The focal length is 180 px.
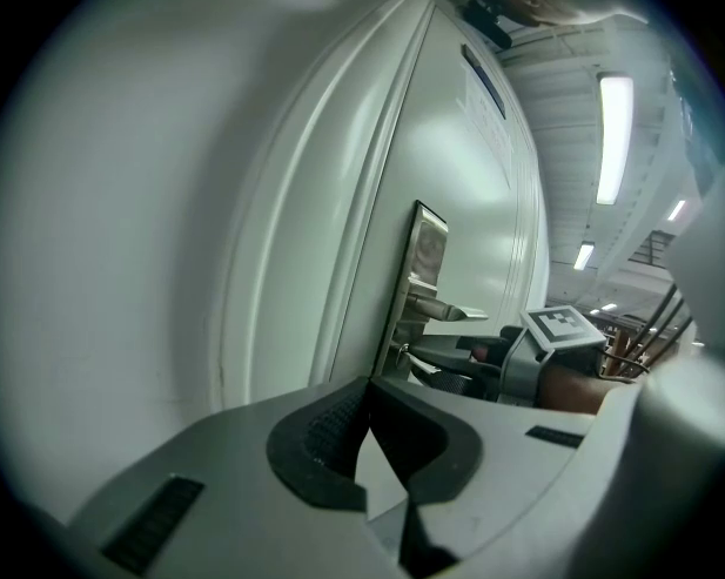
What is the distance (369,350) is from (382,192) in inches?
7.41

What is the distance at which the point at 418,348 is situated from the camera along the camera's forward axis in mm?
194

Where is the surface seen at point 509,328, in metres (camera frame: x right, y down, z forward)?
(0.141, 0.037, 0.139)

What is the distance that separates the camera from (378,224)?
18.8cm

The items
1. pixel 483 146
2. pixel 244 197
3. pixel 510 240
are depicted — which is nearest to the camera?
pixel 244 197

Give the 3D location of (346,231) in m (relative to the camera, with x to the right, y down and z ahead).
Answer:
(-0.016, -0.055, 0.163)

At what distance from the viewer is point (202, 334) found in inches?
4.02

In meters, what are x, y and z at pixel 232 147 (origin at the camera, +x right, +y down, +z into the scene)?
(-0.096, -0.105, 0.092)

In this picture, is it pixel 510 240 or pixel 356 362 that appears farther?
pixel 510 240

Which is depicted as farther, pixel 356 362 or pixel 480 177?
pixel 480 177

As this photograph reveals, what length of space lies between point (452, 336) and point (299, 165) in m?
0.21

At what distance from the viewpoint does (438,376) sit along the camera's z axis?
18.6 centimetres

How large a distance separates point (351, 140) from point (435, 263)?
0.592 feet

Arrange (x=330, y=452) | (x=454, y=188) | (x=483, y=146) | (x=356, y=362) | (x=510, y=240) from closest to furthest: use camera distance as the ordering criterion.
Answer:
(x=330, y=452)
(x=356, y=362)
(x=454, y=188)
(x=483, y=146)
(x=510, y=240)

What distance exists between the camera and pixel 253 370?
0.397ft

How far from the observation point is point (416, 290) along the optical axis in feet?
0.72

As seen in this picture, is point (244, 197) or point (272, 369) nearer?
point (244, 197)

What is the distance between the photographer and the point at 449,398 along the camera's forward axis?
2.63 inches

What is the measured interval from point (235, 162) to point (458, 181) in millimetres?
319

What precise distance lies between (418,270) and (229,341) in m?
0.21

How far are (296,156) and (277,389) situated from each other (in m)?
0.19

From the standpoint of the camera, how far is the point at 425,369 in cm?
19.8

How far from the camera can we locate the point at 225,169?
9.3 cm
